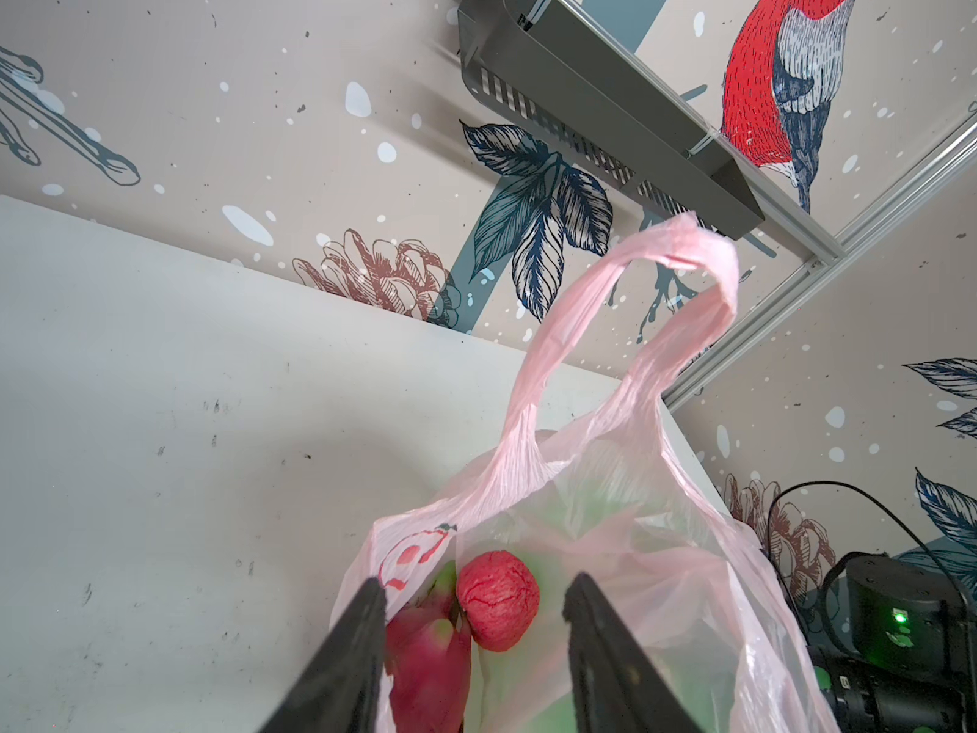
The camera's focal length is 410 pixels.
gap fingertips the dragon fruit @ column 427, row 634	244 mm.
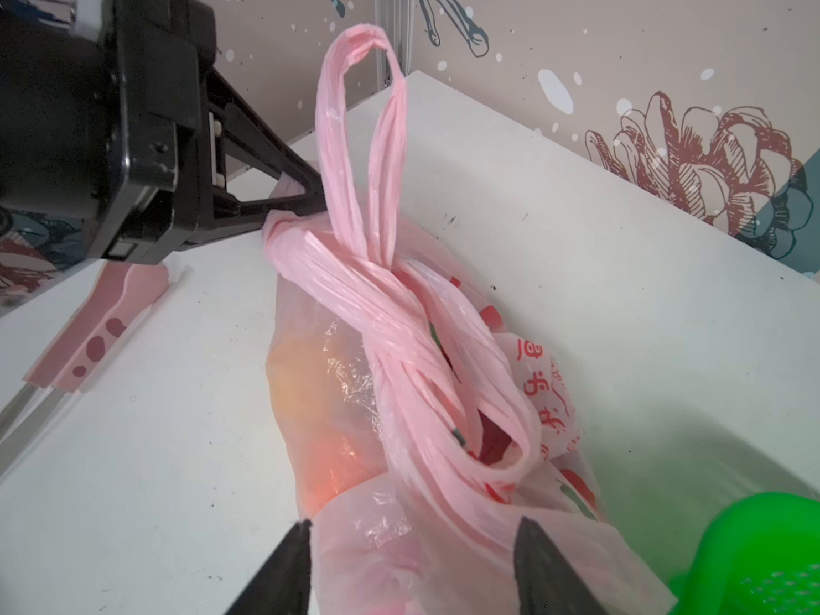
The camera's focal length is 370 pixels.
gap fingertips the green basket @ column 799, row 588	292 mm.
